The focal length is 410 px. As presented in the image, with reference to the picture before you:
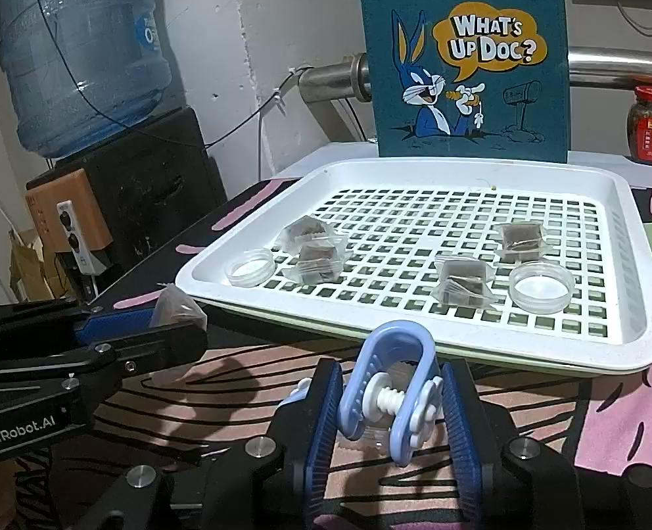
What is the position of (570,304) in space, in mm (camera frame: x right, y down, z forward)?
(142, 23, 205)

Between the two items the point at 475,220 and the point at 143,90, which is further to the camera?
the point at 143,90

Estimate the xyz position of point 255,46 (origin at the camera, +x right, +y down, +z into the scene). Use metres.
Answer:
(-0.117, -0.327, 0.542)

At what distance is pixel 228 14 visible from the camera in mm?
508

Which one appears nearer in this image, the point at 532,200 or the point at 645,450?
the point at 645,450

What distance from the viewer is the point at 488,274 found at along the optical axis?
0.740ft

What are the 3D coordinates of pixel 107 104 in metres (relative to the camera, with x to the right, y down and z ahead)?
(-0.293, -0.205, 0.444)

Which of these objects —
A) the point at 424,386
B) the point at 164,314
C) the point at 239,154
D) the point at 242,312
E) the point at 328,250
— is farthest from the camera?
the point at 239,154

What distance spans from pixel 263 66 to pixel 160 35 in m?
0.220

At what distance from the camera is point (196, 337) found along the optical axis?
0.171 m

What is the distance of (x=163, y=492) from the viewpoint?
6.8cm

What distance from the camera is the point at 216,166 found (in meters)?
0.674

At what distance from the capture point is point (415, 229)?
325 millimetres

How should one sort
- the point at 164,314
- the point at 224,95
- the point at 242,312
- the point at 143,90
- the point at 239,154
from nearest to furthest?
1. the point at 164,314
2. the point at 242,312
3. the point at 143,90
4. the point at 224,95
5. the point at 239,154

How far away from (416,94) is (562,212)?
10.73 inches

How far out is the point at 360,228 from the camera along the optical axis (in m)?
0.348

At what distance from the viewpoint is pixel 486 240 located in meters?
0.287

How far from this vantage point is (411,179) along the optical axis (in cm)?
40.6

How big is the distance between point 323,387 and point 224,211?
1.387 feet

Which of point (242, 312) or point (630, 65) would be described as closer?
point (242, 312)

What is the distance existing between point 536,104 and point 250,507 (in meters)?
0.492

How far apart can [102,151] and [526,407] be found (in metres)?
0.516

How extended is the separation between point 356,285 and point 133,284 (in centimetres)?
23.9
